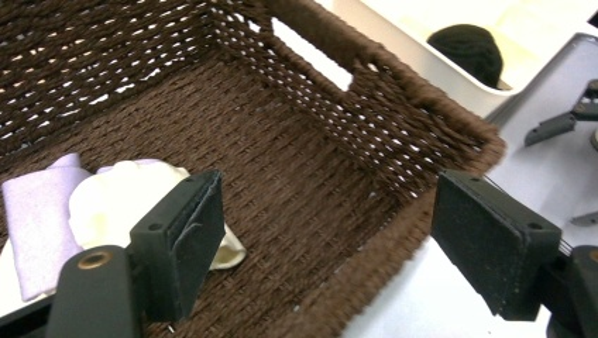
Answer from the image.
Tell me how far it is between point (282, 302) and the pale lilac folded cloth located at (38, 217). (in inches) 6.5 inches
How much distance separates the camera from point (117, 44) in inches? 9.7 inches
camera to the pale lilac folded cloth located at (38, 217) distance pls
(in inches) 7.5 inches
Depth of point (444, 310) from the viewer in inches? 8.9 inches
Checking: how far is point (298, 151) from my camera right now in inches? 10.6 inches
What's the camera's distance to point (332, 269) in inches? 8.9 inches
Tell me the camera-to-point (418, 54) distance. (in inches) 9.9 inches
